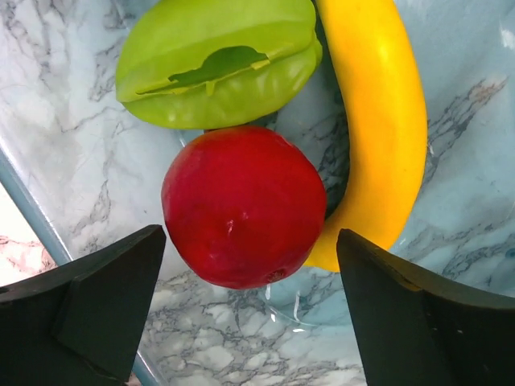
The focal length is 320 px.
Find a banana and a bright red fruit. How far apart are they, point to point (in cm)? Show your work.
Banana: pixel (374, 63), depth ≈ 12.3 cm
Bright red fruit: pixel (244, 196), depth ≈ 11.6 cm
Gap across the image ≈ 7.3 cm
Depth gap = 12.3 - 11.6 = 0.7 cm
Distance = sqrt(gap across the image^2 + depth gap^2) = sqrt(7.3^2 + 0.7^2) = 7.3 cm
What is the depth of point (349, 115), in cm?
13.8
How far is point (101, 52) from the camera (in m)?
0.176
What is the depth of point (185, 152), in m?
0.137
